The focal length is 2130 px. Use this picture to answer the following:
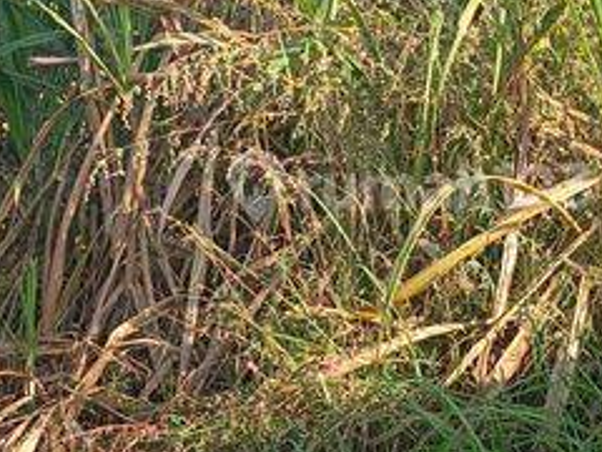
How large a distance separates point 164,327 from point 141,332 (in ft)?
0.33

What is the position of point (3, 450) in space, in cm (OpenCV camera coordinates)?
(-65, 49, 469)

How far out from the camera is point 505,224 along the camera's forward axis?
4.43m

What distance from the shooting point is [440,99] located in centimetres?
473

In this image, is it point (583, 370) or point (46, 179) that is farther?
point (46, 179)

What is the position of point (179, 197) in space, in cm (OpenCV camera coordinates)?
(-28, -7, 498)

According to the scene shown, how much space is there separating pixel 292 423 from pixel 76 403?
0.63m

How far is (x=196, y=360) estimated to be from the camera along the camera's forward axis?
4.83 meters

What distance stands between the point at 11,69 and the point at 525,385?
5.63ft

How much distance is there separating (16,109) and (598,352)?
6.00 feet

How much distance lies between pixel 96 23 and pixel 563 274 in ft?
4.55

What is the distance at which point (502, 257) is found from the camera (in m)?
4.54

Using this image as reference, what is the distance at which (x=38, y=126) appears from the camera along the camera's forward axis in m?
5.53

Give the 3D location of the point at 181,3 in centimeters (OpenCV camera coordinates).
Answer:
(-29, -53, 512)

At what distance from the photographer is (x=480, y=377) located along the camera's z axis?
14.5 ft

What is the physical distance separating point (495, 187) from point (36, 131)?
1356 millimetres

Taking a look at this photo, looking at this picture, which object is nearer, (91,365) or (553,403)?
(553,403)

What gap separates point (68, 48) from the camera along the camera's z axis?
17.9ft

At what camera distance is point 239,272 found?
475 cm

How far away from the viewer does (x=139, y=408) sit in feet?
15.7
